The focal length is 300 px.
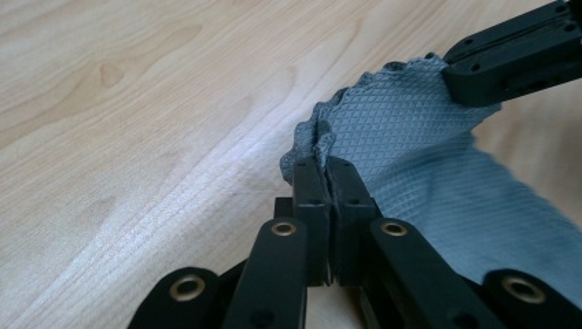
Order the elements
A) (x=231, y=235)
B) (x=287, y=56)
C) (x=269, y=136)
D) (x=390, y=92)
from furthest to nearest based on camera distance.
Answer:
(x=287, y=56) > (x=269, y=136) > (x=231, y=235) > (x=390, y=92)

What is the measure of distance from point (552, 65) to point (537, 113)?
109 mm

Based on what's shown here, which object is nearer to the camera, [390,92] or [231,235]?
[390,92]

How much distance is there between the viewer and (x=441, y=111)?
0.118 metres

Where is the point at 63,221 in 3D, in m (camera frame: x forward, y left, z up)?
(0.124, 0.095, -0.024)

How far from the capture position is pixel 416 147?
0.127m

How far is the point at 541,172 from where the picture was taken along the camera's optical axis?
6.64 inches

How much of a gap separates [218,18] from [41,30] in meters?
0.095

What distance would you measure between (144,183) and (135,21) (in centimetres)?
10.1

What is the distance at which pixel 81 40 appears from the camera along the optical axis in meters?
0.161

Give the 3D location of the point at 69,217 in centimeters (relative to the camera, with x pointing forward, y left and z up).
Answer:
(12.5, 9.4, -2.3)

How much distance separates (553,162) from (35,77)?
11.30 inches

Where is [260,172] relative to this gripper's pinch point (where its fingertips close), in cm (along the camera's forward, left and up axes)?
(3.3, 2.5, 0.3)

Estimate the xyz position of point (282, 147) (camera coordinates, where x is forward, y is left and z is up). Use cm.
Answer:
(15.2, 0.4, 0.9)

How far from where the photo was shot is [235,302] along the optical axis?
0.051 m

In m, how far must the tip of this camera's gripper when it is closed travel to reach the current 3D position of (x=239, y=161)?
0.050

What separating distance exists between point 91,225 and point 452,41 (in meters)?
0.237

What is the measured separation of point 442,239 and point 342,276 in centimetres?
8.1

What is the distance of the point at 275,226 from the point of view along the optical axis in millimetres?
71

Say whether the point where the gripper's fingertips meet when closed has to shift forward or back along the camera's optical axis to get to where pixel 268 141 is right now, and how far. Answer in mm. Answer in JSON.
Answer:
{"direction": "forward", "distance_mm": 40}

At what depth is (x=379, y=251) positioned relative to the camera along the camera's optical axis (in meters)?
0.062

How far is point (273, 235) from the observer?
0.222 ft

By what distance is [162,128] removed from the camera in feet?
0.484

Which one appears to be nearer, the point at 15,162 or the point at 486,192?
the point at 15,162

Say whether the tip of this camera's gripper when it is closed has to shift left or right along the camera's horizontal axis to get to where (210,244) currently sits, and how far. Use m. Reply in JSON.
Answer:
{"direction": "left", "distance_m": 0.045}

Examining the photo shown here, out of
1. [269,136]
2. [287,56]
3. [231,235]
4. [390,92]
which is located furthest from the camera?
[287,56]

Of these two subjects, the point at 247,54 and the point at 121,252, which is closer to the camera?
the point at 121,252
